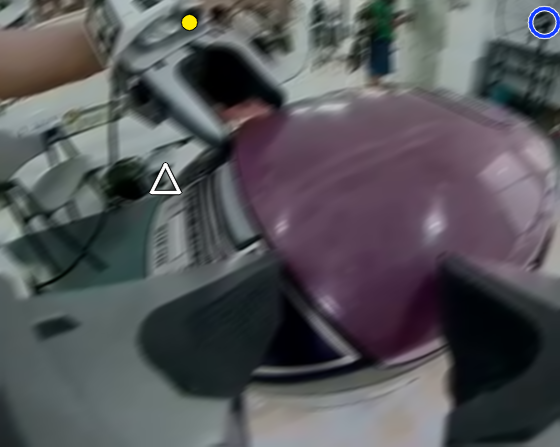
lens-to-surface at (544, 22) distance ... 33.2in
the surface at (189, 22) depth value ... 7.9in
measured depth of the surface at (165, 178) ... 80.2in
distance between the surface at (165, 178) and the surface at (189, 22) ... 79.2in
